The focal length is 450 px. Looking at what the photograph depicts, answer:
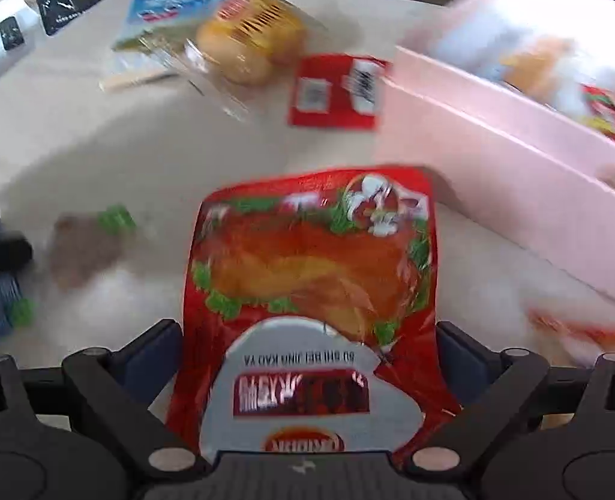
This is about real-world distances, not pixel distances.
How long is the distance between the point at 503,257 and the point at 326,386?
10.6cm

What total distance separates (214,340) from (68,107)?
0.721 ft

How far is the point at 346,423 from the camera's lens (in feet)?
0.372

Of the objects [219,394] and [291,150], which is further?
[291,150]

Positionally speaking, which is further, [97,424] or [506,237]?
[506,237]

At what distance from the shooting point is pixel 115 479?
5.1 cm

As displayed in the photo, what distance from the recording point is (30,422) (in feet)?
0.189

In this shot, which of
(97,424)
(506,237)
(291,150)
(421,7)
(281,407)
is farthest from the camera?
(421,7)

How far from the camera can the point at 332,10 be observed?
0.325m

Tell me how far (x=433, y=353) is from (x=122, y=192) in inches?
6.45

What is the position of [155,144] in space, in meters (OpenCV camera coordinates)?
(-0.083, -0.056, 0.228)

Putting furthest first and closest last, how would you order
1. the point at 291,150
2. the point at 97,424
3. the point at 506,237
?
1. the point at 291,150
2. the point at 506,237
3. the point at 97,424

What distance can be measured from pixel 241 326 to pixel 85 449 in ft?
0.247

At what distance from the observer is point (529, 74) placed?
22.5cm

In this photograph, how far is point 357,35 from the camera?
0.297 meters

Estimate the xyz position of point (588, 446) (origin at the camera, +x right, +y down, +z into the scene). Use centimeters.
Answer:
(4.3, 3.1, 5.4)

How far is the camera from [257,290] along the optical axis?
134 millimetres

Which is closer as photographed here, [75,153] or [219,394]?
[219,394]

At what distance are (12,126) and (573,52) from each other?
397 mm

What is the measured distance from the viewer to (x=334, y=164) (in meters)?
0.216

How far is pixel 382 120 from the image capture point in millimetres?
190

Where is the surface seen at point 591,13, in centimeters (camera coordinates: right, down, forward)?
(20.0, -16.1, 23.3)

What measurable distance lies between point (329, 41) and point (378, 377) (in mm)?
251
